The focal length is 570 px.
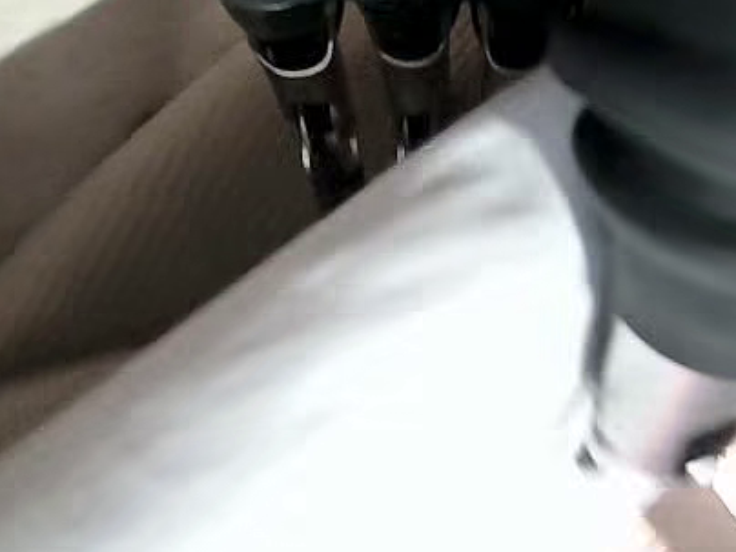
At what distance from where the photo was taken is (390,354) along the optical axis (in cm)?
9.6

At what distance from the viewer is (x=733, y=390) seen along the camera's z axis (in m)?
0.091

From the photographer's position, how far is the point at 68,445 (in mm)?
103

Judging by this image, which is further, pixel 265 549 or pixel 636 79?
pixel 265 549

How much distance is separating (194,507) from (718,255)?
0.277 ft

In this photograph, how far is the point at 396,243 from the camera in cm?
9.8

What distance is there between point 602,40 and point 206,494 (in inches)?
3.34

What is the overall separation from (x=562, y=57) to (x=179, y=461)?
8.1cm

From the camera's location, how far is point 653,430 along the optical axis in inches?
4.02

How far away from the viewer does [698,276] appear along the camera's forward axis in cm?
7.0

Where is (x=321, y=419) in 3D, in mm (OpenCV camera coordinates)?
(-8, 24, 95)

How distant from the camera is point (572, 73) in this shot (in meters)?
0.067

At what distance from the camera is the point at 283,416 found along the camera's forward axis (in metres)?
0.094

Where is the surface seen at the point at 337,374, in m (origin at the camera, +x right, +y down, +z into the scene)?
(-0.005, 0.017, 0.095)

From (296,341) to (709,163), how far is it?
0.066 m

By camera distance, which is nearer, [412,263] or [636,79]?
[636,79]
